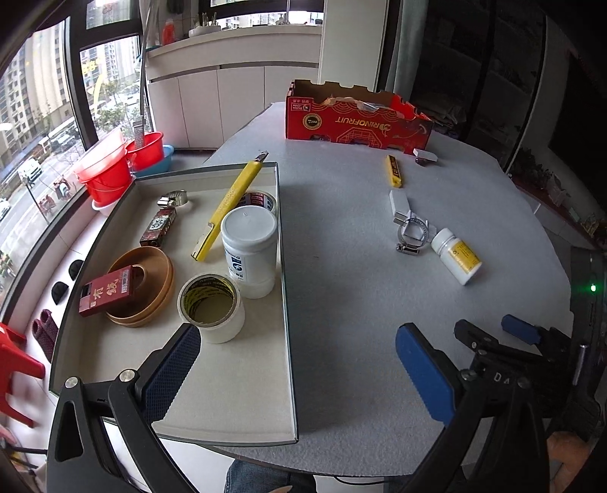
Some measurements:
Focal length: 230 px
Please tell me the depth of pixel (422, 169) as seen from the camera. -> 14.8 inches
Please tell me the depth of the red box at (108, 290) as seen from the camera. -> 6.0 inches
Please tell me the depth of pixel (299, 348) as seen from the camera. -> 6.8 inches
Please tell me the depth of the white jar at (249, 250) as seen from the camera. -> 5.6 inches
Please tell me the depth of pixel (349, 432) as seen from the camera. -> 5.1 inches
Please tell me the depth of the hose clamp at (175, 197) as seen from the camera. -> 9.6 inches
